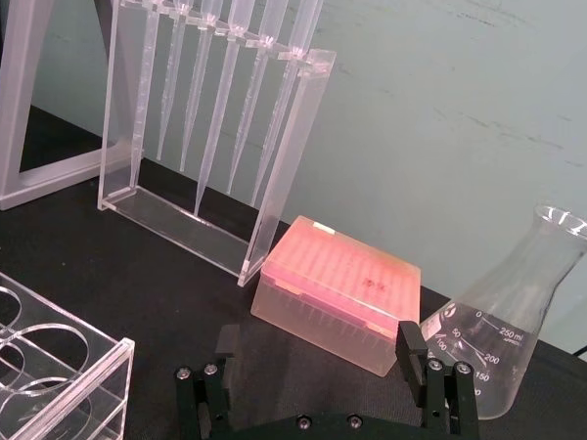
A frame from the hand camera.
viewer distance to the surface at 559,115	56.9 centimetres.
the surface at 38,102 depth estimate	85.3 centimetres.
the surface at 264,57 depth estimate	26.0 centimetres.
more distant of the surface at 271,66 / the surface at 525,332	The surface at 271,66.
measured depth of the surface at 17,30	26.6 centimetres.
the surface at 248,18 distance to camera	26.0 centimetres.
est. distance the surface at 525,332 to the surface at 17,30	40.3 centimetres.
